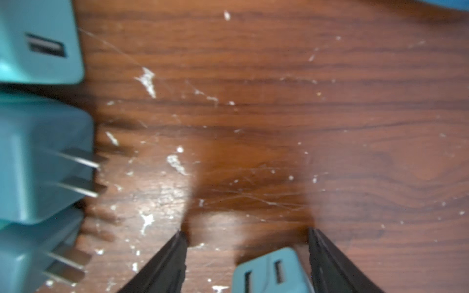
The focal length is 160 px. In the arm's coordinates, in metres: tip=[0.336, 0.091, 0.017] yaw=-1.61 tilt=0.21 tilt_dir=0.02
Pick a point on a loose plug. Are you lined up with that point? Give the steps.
Loose plug: pixel (272, 271)
Where the gripper would land: (240, 236)
Gap right in the picture ≈ 0.017 m
Gap up in the picture ≈ -0.011 m
Picture right, in the arm's axes = (cos(yaw), sin(yaw)) = (cos(-1.61), sin(-1.61)) = (-0.039, -0.999)
Picture up, in the arm's axes = (-sin(yaw), cos(yaw)) = (0.999, -0.039)
Move = gap right × picture right + gap up × picture up = 0.017 × (-0.039, -0.999) + (-0.011) × (0.999, -0.039) = (-0.012, -0.017) m
Goal = tip + move = (0.336, 0.091) + (-0.012, -0.017) = (0.324, 0.074) m
Length of the move = √((-0.012)² + (-0.017)²) = 0.021 m
Lined up (within 0.02 m)? 0.021 ≥ 0.02, so no
